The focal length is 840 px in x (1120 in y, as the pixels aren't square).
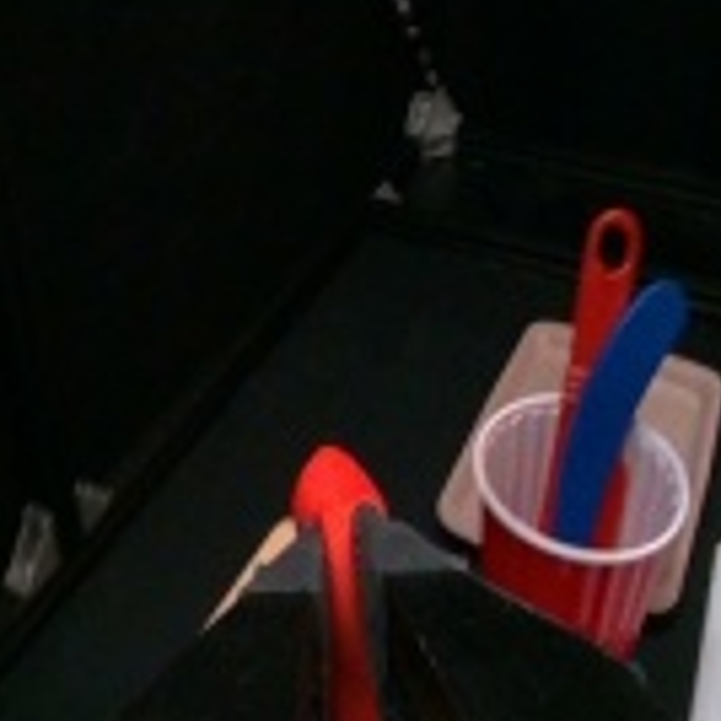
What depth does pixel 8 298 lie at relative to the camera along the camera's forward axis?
0.486m

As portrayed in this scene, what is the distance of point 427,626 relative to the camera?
0.099 m

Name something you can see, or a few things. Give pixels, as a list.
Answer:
- ring [336, 578]

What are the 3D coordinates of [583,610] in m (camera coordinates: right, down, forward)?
(0.113, 0.096, 0.429)

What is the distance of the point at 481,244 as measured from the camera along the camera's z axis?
83.1 centimetres

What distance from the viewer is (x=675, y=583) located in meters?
0.527

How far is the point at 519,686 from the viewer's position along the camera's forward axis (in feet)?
0.280

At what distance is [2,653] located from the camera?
506 millimetres

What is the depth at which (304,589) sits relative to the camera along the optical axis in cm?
11.2

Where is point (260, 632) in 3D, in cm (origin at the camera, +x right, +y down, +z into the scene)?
(-1.2, 2.5, 10.0)

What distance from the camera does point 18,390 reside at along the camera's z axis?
51.0 centimetres
